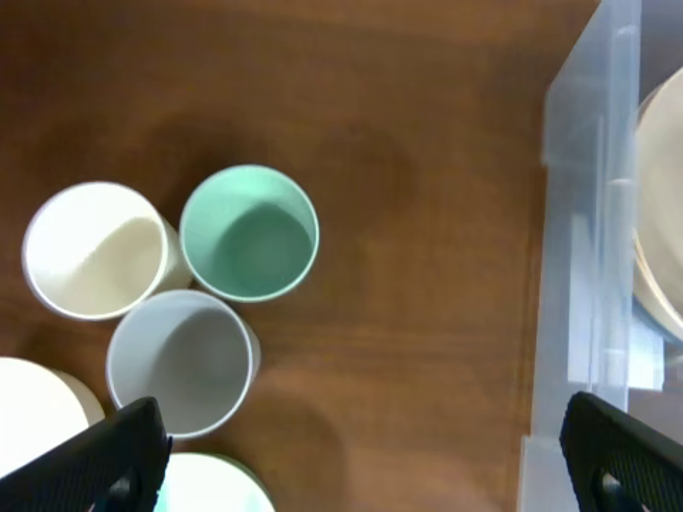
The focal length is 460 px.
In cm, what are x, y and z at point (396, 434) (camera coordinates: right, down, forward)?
(3.9, 12.5, 32.1)

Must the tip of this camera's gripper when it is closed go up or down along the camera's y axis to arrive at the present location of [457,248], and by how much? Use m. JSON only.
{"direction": "up", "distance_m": 0.040}

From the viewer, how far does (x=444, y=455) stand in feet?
1.042

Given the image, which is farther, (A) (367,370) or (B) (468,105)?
(B) (468,105)

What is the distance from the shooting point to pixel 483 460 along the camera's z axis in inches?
12.46

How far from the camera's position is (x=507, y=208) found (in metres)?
0.349

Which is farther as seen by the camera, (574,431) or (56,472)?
(574,431)

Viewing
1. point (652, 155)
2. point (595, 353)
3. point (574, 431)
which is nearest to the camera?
point (574, 431)

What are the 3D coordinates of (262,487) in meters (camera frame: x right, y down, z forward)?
(-0.051, 0.149, 0.300)

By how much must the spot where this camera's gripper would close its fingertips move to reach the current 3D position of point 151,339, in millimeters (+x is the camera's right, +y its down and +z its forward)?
(-119, 16, 191)

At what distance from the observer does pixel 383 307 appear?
338mm

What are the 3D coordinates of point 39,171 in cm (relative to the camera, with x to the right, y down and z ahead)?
(-22.9, -6.4, 36.3)

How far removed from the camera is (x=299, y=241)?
34.2 centimetres

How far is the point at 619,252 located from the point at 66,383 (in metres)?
0.317

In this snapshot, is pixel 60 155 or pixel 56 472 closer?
pixel 56 472

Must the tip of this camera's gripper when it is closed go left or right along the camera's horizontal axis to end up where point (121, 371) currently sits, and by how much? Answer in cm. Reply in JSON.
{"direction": "left", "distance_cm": 12.3}

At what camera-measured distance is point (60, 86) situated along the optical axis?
1.235 ft

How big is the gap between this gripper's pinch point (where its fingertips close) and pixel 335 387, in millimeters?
241

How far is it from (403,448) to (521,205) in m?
0.201

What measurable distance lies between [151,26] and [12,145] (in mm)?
143

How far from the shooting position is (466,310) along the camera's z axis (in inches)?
13.22

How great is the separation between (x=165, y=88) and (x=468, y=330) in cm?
30.1

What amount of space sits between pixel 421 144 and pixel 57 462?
331 mm

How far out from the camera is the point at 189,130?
0.367 metres

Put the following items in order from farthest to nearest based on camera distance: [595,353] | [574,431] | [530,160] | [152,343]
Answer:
[530,160]
[152,343]
[595,353]
[574,431]

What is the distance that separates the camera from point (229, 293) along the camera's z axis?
271 mm

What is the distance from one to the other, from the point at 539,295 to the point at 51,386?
0.336 meters
